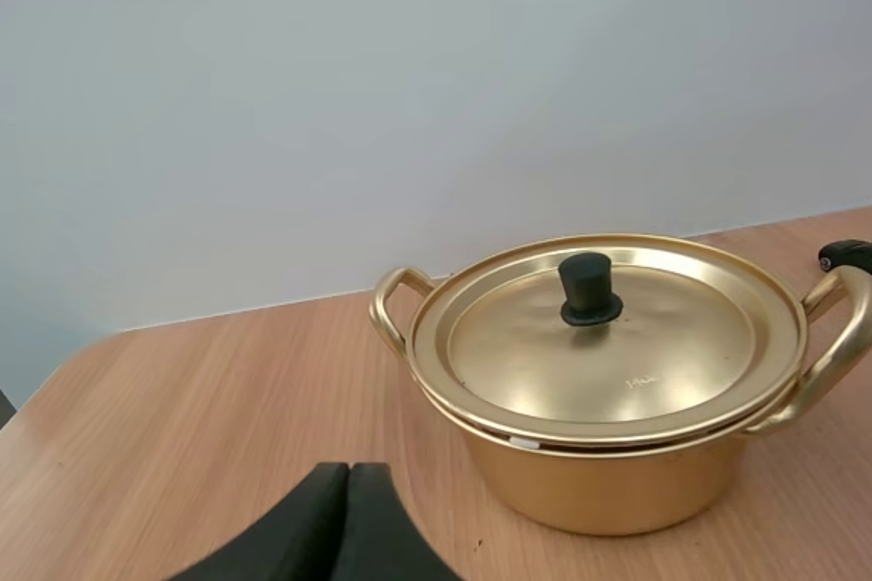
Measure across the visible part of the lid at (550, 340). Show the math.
True size ≈ 16.0 cm
Edge pixels: (412, 340), (805, 340)
Apparent size = 805 - 412 = 393 px
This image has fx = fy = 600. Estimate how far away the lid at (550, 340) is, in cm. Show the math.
Distance from the camera = focal length × true size / apparent size = 600 × 16.0 / 393 = 24.4 cm
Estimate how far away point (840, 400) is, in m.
0.295
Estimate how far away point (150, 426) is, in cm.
39.6
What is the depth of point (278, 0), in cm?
38.6
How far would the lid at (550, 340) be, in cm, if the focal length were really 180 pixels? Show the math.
Distance from the camera = focal length × true size / apparent size = 180 × 16.0 / 393 = 7.3 cm
